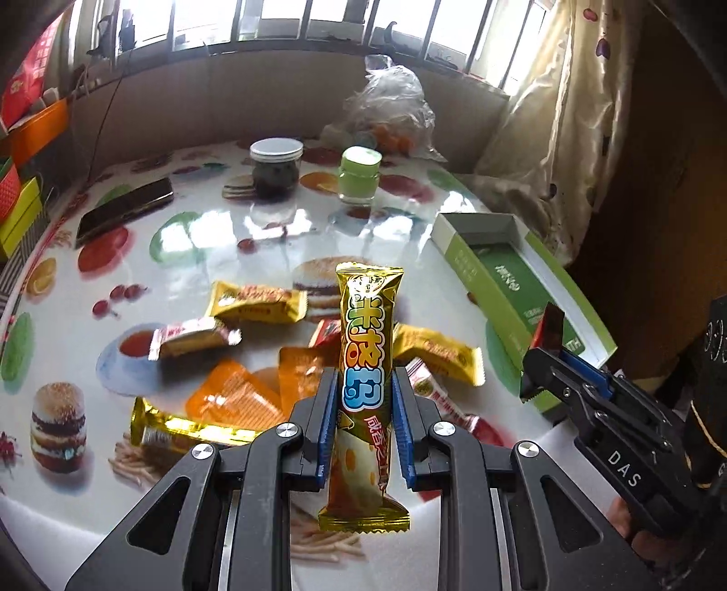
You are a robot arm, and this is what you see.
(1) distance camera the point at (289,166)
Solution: About 32.2cm
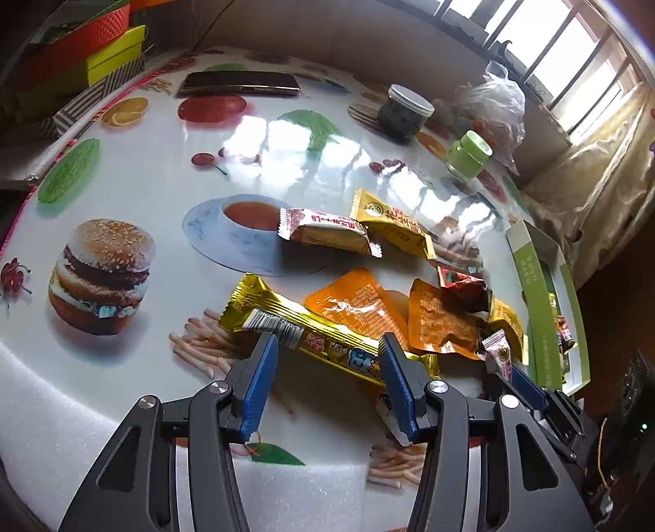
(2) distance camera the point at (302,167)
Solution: About 21.2cm
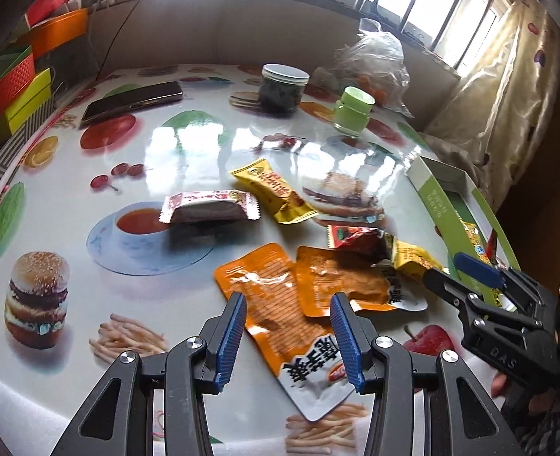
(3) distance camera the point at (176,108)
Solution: About 26.8cm
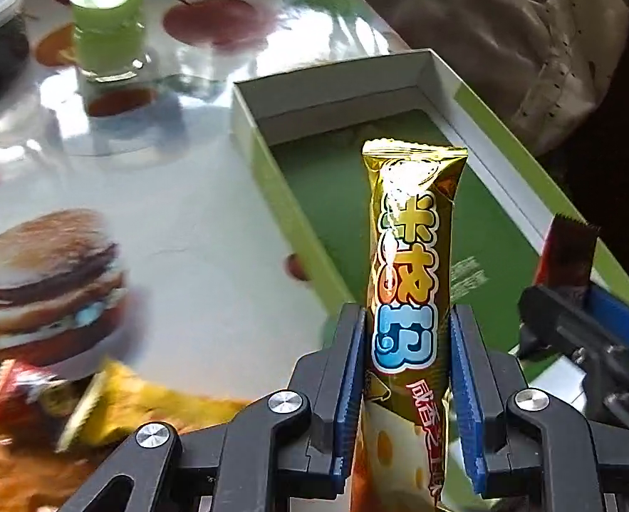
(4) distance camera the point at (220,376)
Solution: About 18.9cm
